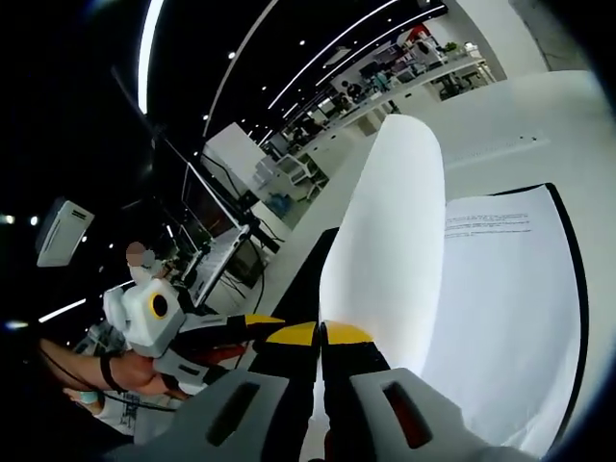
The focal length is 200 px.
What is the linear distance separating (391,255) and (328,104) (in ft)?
18.674

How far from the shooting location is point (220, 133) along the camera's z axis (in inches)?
158.35

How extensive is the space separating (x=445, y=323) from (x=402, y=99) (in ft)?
7.532

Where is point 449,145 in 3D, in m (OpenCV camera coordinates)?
(0.312, -0.208, 0.364)

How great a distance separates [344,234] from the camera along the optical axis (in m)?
0.144

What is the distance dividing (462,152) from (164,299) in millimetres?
545

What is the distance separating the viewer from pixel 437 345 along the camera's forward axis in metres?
0.139

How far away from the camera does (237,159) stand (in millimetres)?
4078

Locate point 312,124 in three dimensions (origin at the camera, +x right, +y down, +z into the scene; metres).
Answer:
(-0.086, -2.749, 4.524)

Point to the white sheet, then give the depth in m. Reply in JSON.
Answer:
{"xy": [384, 240], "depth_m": 0.126}

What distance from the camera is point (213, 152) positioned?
152.99 inches

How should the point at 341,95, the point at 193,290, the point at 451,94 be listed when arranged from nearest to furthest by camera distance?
the point at 193,290
the point at 451,94
the point at 341,95

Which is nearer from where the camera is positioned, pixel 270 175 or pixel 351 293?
pixel 351 293

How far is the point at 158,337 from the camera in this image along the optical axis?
0.138 metres

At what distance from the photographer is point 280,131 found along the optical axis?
200.00 inches

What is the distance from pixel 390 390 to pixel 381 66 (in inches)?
227.58

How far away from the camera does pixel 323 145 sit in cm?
258.7

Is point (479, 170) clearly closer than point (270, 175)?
Yes
